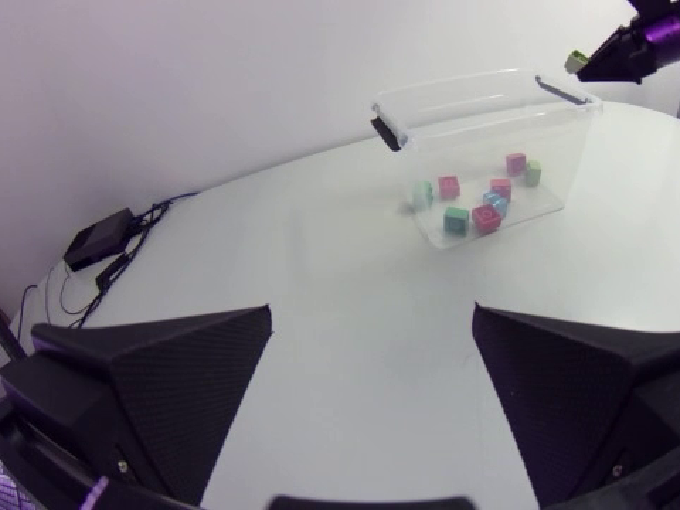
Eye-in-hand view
Query: 0.8 m: is the container seen at 553,97 farther than that from the camera?
Result: No
Query: Is the surface at 456,286 in front of the surface at 370,99, as seen from the camera?
Result: Yes
Query: Distance from the surface at 265,98 to the container seen at 553,97? In m, please. No need to be exact. Tell me briefly.
Result: Just about 0.56 m.
Query: Calculate the distance from the surface at 456,286 to the surface at 125,193. In m, please. No need to be exact. Tell me briefly.
Result: Around 0.83 m, point to point.
Query: Which sits closer to the camera, the surface at 125,193 or the surface at 360,54, in this frame? Tell me briefly.
Result: Closer: the surface at 360,54
Query: need distance the surface at 360,54 to the surface at 536,298
In m, please. No need to be exact. Tell me briefly.
Result: Somewhere around 0.57 m.
Query: Could you estimate how far the surface at 140,208 is from the camera? In m, please. No need to be exact. Tell me briefly.
Result: About 0.76 m from the camera.
Query: So how far away from us is the surface at 536,298 in this picture? In m, please. No need to be exact. Tell me briefly.
Result: About 0.32 m.
